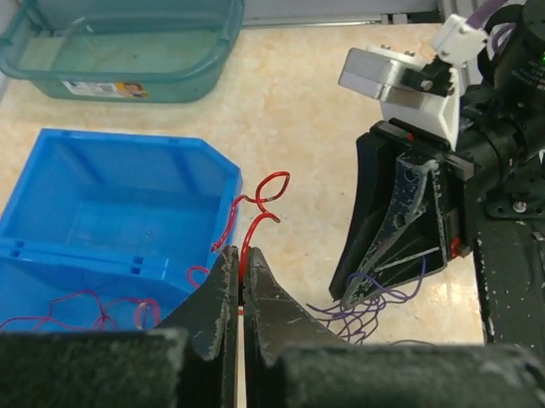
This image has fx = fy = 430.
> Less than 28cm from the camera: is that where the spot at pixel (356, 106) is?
no
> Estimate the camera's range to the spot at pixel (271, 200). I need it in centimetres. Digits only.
55.6
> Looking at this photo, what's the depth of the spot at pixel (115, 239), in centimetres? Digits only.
54.4
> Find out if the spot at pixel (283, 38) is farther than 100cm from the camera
no
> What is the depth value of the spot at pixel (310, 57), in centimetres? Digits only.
66.2
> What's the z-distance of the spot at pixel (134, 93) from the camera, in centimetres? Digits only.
60.7
